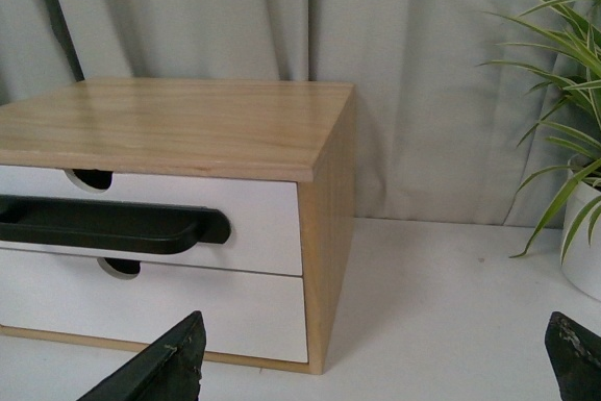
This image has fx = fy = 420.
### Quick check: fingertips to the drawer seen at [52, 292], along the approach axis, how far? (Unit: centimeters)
approximately 22 cm

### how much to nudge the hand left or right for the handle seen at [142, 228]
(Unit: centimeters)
left by 14 cm

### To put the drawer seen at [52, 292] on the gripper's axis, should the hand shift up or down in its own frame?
down

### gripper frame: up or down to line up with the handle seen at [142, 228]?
down

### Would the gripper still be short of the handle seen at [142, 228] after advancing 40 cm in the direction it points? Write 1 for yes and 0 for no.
0

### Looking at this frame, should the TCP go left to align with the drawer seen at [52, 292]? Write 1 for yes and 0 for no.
1

